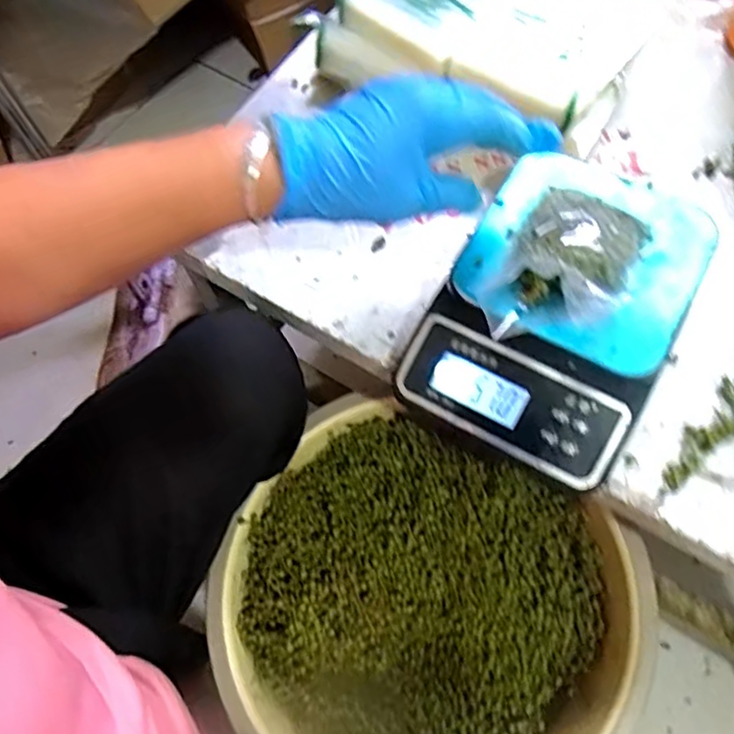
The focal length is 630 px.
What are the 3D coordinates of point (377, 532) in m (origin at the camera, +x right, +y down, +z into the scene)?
(0.008, 0.134, 0.507)

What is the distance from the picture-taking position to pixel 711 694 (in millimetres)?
739

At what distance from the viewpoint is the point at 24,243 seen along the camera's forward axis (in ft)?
1.023

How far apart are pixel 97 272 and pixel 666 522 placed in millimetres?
369

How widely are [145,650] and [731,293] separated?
491 millimetres

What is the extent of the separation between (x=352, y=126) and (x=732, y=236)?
12.93 inches

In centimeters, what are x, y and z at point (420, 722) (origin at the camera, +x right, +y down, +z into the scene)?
(4.2, 27.5, 48.5)

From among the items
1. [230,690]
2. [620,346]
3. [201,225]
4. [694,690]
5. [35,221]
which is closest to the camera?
[35,221]

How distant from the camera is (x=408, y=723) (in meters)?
0.484

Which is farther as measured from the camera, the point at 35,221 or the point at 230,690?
the point at 230,690

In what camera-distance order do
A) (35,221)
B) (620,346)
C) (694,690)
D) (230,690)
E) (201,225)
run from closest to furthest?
(35,221), (201,225), (620,346), (230,690), (694,690)

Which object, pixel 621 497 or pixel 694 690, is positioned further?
pixel 694 690

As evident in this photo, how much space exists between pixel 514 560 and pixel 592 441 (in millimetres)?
145

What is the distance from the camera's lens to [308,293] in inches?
18.66

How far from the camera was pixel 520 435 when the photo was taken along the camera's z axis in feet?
1.338

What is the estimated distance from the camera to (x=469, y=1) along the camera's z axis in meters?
0.552

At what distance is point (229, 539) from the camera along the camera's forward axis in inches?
19.88

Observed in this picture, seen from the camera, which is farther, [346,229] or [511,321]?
[346,229]

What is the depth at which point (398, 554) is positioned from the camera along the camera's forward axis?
494 mm

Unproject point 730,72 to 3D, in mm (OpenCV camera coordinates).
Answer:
(325, -263, 561)

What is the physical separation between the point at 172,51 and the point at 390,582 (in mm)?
1073

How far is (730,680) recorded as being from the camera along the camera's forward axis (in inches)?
29.55

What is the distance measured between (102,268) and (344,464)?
0.270 m
